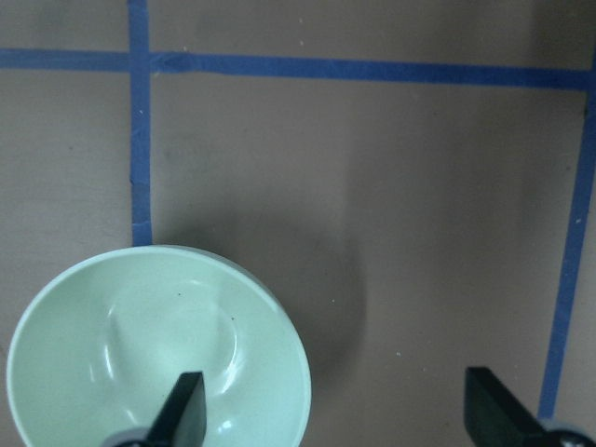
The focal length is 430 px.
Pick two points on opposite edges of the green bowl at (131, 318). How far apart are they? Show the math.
True size ≈ 12.6 cm
Edge pixels: (10, 346), (302, 346)
Apparent size = 302 − 10 = 292 px
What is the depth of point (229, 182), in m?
0.228
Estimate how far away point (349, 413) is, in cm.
25.2
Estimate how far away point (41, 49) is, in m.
0.216
